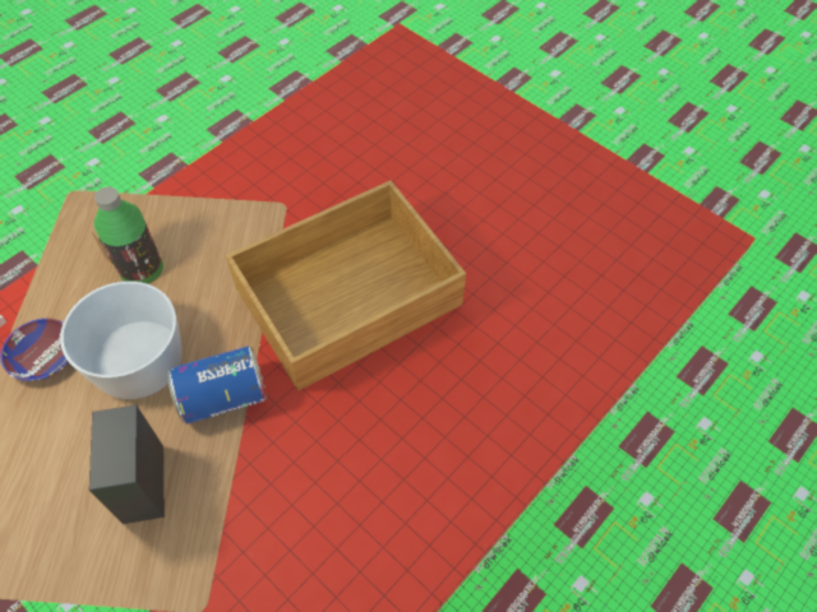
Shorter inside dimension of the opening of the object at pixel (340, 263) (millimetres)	184 mm
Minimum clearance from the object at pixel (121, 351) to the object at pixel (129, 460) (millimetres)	63 mm
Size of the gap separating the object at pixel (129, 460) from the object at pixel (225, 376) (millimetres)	33 mm
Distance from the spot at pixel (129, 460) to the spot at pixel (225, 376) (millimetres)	160 mm
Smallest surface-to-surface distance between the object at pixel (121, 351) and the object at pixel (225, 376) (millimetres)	8 mm
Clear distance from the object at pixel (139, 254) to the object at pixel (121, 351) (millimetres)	50 mm
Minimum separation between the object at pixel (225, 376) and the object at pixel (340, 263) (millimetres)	27 mm
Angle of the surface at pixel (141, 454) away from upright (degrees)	2 degrees
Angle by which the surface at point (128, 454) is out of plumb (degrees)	89 degrees
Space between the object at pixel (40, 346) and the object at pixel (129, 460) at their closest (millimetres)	144 mm
